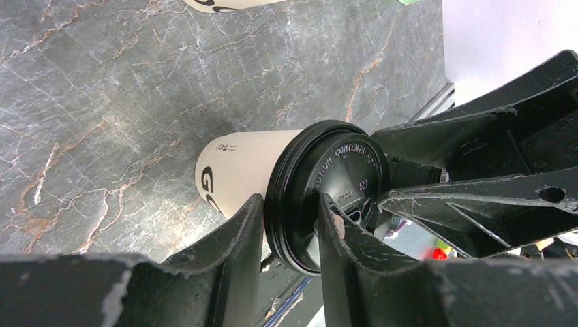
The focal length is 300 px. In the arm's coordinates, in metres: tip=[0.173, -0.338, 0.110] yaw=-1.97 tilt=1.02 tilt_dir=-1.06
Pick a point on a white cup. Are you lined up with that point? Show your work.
White cup: pixel (237, 158)
Spot straight below the gripper: (217, 182)
Gap right in the image ≈ 0.000 m
Gap up in the image ≈ 0.018 m
Image right, in the arm's axes = (cos(yaw), sin(yaw)) = (cos(-1.97), sin(-1.97)) = (-0.389, -0.921)
Image up, in the arm's axes = (-sin(yaw), cos(yaw)) = (0.921, -0.389)
Move = gap right · image right + gap up · image up = 0.000 · (-0.389, -0.921) + 0.018 · (0.921, -0.389) = (0.017, -0.007) m
New position = tip + move = (0.173, -0.338) + (0.017, -0.007) = (0.190, -0.345) m
Length of the move = √(0.017² + (-0.007)²) = 0.018 m
Lined up (within 0.02 m)? 0.018 < 0.02, so yes
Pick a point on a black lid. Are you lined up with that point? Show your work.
Black lid: pixel (332, 163)
Spot straight below the gripper: (217, 182)
Gap right in the image ≈ 0.016 m
Gap up in the image ≈ 0.020 m
Image right, in the arm's axes = (cos(yaw), sin(yaw)) = (cos(-1.97), sin(-1.97)) = (-0.389, -0.921)
Image up, in the arm's axes = (-sin(yaw), cos(yaw)) = (0.921, -0.389)
Move = gap right · image right + gap up · image up = 0.016 · (-0.389, -0.921) + 0.020 · (0.921, -0.389) = (0.012, -0.023) m
New position = tip + move = (0.173, -0.338) + (0.012, -0.023) = (0.185, -0.361) m
Length of the move = √(0.012² + (-0.023)²) = 0.026 m
Lined up (within 0.02 m)? 0.026 ≥ 0.02, so no
